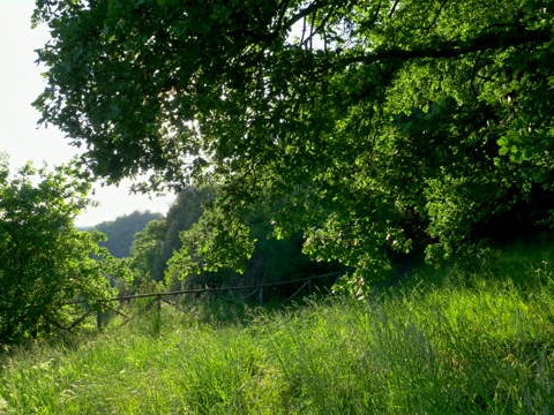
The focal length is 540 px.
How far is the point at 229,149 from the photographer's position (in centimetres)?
564

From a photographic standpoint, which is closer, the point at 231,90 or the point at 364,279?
the point at 231,90

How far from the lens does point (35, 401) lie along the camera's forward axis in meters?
5.47

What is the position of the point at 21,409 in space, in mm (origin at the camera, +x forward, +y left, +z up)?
(5266, 2546, -2018)

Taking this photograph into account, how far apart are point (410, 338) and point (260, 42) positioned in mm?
3105

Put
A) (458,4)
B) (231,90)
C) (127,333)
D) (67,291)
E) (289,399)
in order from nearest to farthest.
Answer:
(289,399) < (231,90) < (458,4) < (127,333) < (67,291)

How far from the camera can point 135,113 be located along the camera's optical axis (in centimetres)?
458

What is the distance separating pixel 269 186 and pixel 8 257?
31.5 feet

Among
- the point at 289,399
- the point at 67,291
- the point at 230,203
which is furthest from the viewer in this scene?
the point at 67,291

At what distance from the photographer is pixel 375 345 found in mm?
4339

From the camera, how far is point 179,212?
100 feet

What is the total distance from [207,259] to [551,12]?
443 centimetres

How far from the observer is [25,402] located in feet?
18.1

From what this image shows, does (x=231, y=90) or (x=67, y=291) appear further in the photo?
(x=67, y=291)

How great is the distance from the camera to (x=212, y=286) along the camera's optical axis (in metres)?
23.9

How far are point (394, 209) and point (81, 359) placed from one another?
4714 millimetres

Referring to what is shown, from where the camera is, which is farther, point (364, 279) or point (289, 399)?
point (364, 279)

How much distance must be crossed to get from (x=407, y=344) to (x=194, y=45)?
288 centimetres

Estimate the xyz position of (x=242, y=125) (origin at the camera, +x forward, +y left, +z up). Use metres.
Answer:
(5.58, 0.35, 0.86)

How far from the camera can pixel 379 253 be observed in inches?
279

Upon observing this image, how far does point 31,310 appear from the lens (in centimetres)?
1289

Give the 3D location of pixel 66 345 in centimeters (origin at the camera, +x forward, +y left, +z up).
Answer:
(986, 392, -256)

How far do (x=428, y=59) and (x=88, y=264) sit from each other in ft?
35.7
